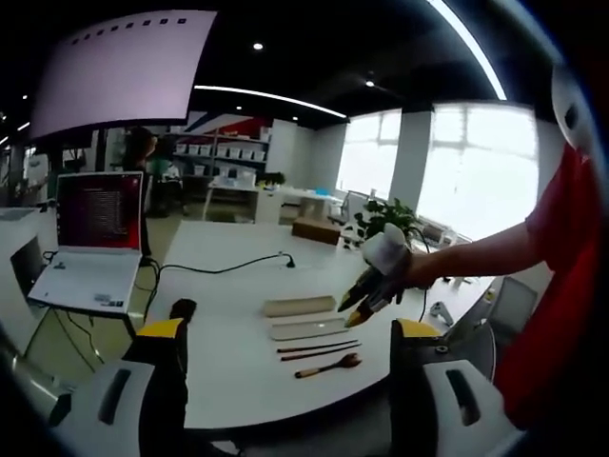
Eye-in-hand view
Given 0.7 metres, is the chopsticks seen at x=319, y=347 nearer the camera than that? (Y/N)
Y
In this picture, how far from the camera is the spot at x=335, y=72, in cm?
266.1 centimetres
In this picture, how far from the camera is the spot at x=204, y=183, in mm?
5295 millimetres
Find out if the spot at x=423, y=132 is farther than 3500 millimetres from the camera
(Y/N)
N
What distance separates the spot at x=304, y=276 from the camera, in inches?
31.9 inches
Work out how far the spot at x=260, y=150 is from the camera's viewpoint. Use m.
5.661 metres
